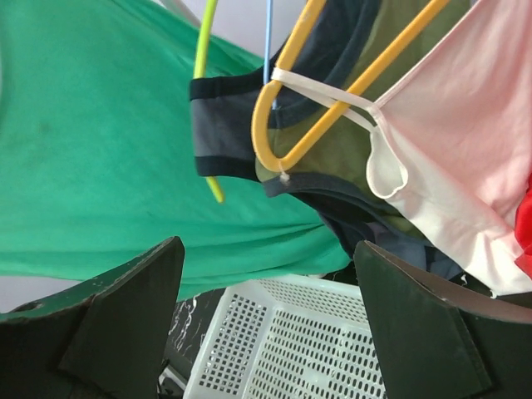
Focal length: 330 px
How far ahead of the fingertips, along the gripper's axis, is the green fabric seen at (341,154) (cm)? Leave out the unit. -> 16.5
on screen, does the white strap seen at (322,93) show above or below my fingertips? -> Above.
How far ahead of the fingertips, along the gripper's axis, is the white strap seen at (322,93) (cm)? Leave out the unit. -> 15.2
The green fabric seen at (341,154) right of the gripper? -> Yes.
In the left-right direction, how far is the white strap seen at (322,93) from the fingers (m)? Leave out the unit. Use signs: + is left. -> -0.044
